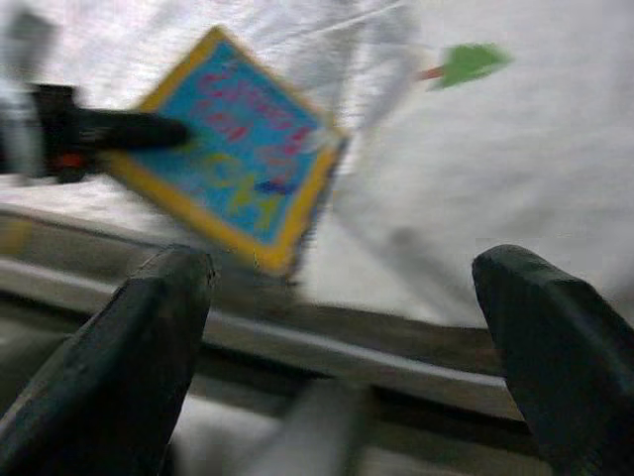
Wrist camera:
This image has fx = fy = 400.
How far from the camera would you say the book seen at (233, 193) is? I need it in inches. Maybe 12.5 inches.
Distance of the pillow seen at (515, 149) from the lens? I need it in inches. The camera is 9.0 inches from the pillow seen at (515, 149).
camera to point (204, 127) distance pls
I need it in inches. Roughly 12.6 inches.
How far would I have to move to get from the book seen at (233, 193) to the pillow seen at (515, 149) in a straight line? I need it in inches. That's roughly 7.9 inches.
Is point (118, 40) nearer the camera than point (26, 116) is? no
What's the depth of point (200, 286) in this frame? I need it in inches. Depth: 3.6 inches.
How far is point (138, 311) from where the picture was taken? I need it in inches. 2.5 inches, roughly.
